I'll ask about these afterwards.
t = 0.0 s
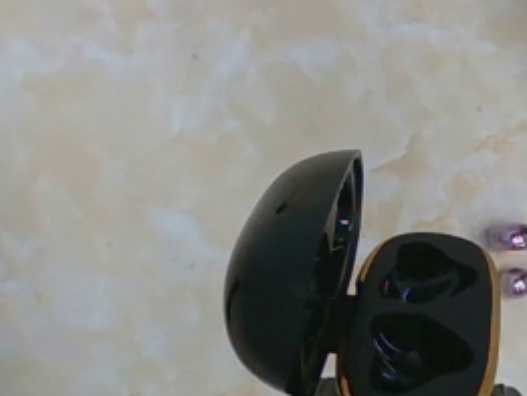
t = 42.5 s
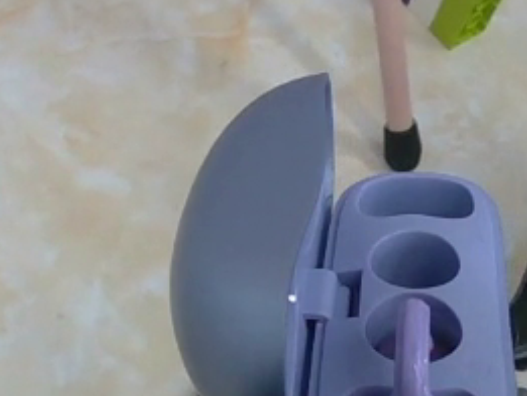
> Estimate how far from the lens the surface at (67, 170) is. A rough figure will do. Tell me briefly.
It's roughly 43 cm from the lens.
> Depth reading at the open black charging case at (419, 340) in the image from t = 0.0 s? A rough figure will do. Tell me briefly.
12 cm.
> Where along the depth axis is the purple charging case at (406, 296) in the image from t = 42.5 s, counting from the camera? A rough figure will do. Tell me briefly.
I'd say 12 cm.
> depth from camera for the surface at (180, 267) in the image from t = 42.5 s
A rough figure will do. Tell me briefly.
11 cm, roughly.
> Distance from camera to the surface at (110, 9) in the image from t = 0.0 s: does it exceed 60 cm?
No
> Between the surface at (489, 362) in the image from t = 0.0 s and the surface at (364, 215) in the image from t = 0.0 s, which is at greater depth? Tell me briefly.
the surface at (364, 215) in the image from t = 0.0 s
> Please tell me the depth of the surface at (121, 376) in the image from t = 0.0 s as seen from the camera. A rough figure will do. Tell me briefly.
Roughly 30 cm.
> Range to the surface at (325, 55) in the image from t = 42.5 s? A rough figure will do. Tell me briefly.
The camera is 50 cm from the surface at (325, 55) in the image from t = 42.5 s.
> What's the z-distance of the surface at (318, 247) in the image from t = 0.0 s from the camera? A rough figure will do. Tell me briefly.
The camera is 12 cm from the surface at (318, 247) in the image from t = 0.0 s.
